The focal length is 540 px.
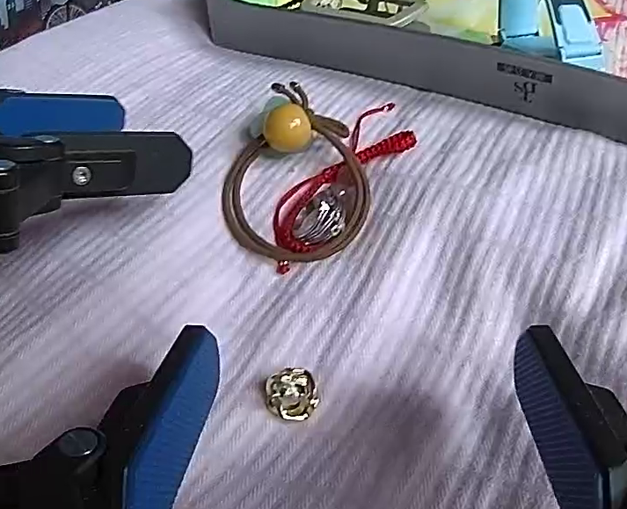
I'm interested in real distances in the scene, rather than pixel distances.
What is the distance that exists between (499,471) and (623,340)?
0.05 meters

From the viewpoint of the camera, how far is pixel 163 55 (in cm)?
26.7

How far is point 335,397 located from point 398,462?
2.5 centimetres

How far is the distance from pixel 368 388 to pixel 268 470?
35 millimetres

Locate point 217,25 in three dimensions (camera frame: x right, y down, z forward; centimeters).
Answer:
(-5.6, -12.6, 28.0)

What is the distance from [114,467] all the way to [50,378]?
7.4cm

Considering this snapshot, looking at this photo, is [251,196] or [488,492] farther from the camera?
[251,196]

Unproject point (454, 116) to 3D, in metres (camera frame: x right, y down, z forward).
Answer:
(0.058, -0.057, 0.213)

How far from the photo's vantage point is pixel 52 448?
0.07m

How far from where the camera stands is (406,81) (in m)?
0.23

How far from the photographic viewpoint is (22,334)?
0.14 metres

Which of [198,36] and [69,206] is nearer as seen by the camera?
[69,206]

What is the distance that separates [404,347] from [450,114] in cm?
11.1

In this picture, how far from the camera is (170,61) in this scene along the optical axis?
265mm

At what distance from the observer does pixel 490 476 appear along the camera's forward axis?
0.12 m

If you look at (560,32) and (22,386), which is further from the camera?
(560,32)

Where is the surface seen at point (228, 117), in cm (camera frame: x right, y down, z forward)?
(-3.7, -5.8, 22.6)

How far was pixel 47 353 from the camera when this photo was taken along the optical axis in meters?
0.14

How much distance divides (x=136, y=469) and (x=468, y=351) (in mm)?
97

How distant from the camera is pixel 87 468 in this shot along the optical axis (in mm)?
72

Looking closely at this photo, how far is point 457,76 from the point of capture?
21.7cm

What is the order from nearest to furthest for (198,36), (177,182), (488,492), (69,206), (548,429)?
(548,429) → (488,492) → (177,182) → (69,206) → (198,36)

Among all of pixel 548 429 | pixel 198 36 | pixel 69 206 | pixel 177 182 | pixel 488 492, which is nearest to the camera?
pixel 548 429
